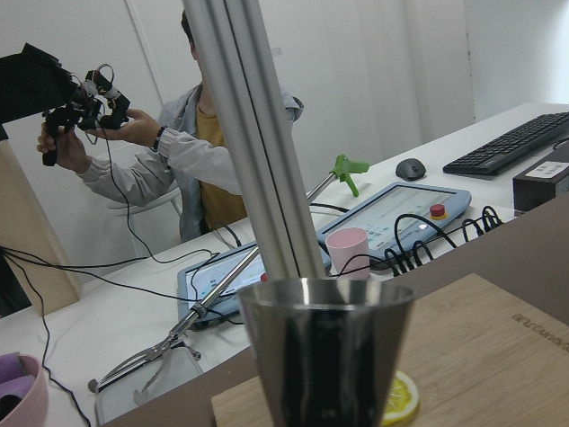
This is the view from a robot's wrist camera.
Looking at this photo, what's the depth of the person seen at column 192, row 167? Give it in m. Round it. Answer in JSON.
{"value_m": 1.06}

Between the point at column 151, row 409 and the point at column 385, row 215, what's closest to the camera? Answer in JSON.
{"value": "point at column 151, row 409"}

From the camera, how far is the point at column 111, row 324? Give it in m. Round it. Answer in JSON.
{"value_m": 0.84}

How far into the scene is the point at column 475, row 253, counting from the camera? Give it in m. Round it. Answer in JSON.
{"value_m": 0.55}

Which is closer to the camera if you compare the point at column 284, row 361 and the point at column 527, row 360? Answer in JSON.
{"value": "point at column 284, row 361"}

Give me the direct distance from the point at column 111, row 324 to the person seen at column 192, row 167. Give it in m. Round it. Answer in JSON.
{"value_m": 0.42}

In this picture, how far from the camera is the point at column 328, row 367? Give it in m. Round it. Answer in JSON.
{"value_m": 0.17}

